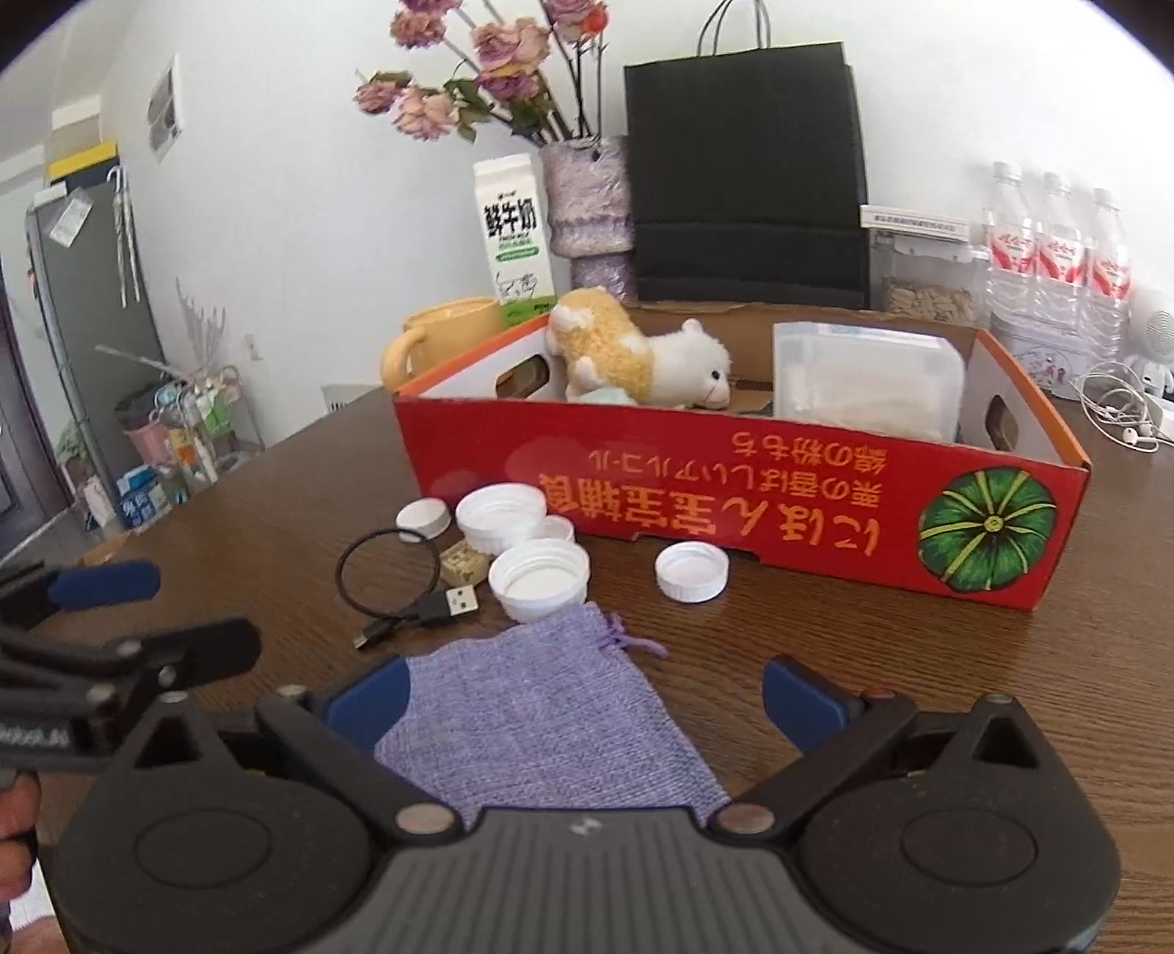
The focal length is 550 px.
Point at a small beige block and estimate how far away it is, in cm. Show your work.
Position in the image: (464, 563)
Edge pixels: (440, 565), (490, 561)
Apparent size = sqrt((490 - 440)^2 + (565 - 561)^2) = 50 px
True size: about 2.3 cm
Distance = focal length * true size / apparent size = 550 * 2.3 / 50 = 25.3 cm
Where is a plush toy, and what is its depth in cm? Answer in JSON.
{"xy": [639, 360], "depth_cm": 34.4}
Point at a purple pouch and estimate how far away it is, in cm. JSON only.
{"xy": [544, 727], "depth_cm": 17.0}
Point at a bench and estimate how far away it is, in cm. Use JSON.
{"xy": [918, 661], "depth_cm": 17.3}
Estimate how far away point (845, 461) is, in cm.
18.5
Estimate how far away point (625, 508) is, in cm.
24.6
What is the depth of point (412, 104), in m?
0.455
